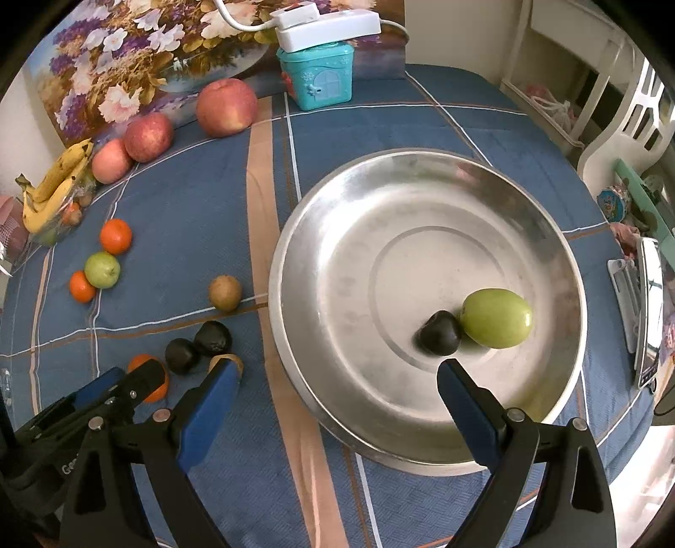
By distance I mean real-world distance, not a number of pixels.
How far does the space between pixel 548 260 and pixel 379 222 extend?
0.491 feet

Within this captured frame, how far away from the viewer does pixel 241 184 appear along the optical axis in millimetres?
217

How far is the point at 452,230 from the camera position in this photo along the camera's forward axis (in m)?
0.194

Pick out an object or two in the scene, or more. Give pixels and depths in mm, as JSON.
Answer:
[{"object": "metal plate", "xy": [426, 236], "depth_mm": 193}, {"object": "steel plate", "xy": [338, 202], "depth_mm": 185}, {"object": "desk", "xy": [190, 211], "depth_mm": 214}]

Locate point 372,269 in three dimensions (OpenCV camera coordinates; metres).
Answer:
(0.026, -0.014, 0.185)

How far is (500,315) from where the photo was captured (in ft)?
0.437

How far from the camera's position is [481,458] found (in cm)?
6.1

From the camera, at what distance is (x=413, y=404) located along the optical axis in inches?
5.88

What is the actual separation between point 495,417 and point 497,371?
11.1 cm

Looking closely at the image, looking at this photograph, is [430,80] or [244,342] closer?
[244,342]

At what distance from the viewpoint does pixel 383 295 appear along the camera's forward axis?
17.8cm

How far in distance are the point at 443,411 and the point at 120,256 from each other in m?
0.329

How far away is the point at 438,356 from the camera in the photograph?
0.528 ft

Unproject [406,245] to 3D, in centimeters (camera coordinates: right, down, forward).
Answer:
(5.3, -3.3, 19.1)

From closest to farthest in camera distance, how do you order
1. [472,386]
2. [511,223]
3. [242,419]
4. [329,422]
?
[472,386]
[329,422]
[242,419]
[511,223]

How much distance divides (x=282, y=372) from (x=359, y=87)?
0.365m

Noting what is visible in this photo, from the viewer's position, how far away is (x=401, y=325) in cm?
17.1
